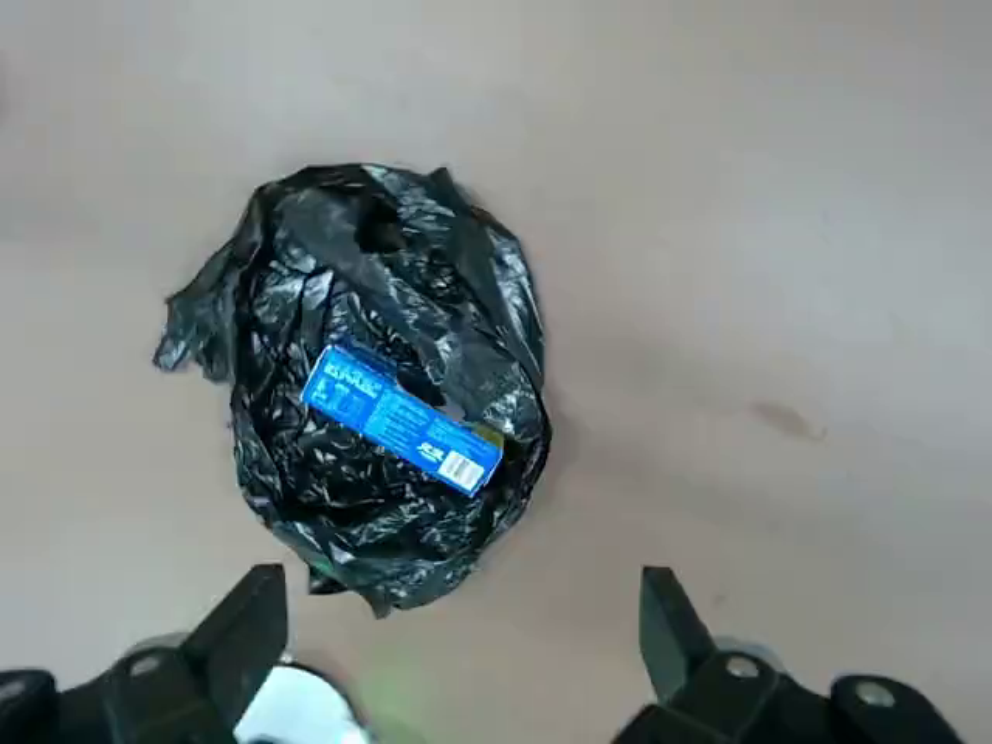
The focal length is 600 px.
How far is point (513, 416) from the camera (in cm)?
49.3
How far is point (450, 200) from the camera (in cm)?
46.9
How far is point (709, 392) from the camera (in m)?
0.57
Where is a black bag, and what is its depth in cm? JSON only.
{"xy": [374, 256], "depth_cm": 44.2}
